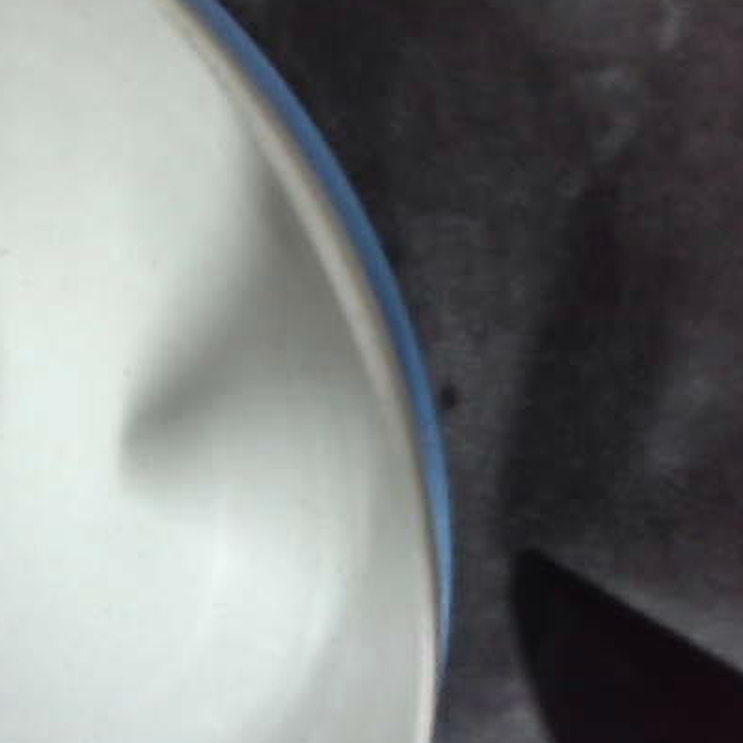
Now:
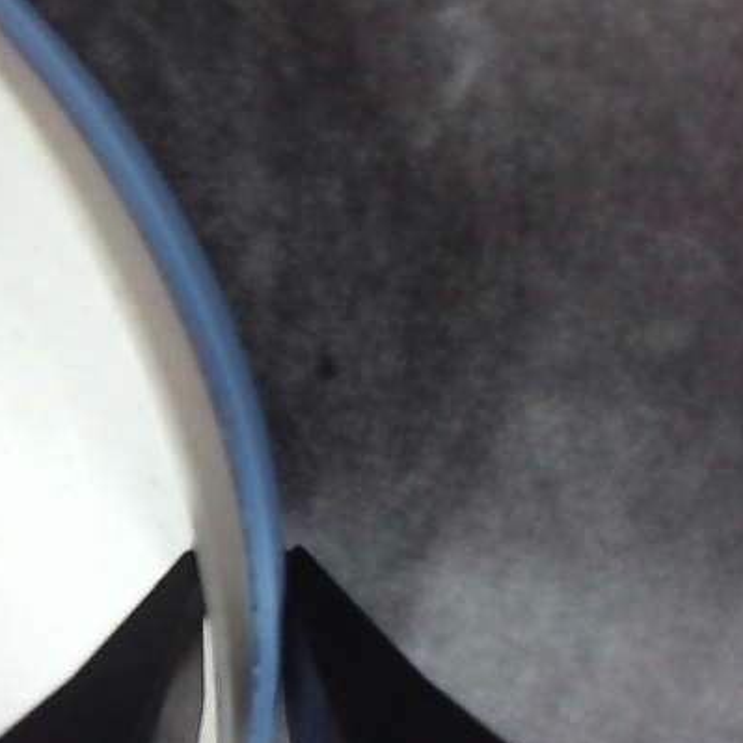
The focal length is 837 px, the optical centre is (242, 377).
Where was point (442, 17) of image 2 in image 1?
[602, 78]
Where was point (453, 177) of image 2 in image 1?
[598, 226]
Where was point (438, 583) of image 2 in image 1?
hidden
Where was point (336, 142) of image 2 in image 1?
[482, 186]
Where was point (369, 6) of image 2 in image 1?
[531, 62]
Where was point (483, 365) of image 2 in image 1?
[609, 406]
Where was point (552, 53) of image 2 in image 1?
[708, 118]
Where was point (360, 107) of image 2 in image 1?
[511, 154]
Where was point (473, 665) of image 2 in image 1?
hidden
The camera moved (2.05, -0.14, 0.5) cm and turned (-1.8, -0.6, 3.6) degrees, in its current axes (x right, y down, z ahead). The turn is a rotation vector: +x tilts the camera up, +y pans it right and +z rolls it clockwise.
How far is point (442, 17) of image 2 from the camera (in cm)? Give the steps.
In image 1: (602, 78)
Lens distortion: small
With the camera's turn undone = (602, 78) rotated by (1.8, 0.6, -3.6) degrees = (596, 24)
Shift in x = 596 − 442 = 154 px
Pixels from centre = 596 − 242 = 354 px
Depth = (focal length × move right − pixels from centre × move ahead) ÷ shift = (837 × 2.05 − 354 × 0.5) ÷ 154 = (1715.85 − 177) ÷ 154 = 1538.85 ÷ 154 = 10.0 cm
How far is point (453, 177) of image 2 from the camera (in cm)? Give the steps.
In image 1: (598, 226)
Lens distortion: small
With the camera's turn undone = (598, 226) rotated by (1.8, 0.6, -3.6) degrees = (600, 175)
Shift in x = 600 − 453 = 147 px
Pixels from centre = 600 − 242 = 358 px
Depth = (focal length × move right − pixels from centre × move ahead) ÷ shift = (837 × 2.05 − 358 × 0.5) ÷ 147 = (1715.85 − 179) ÷ 147 = 1536.85 ÷ 147 = 10.5 cm
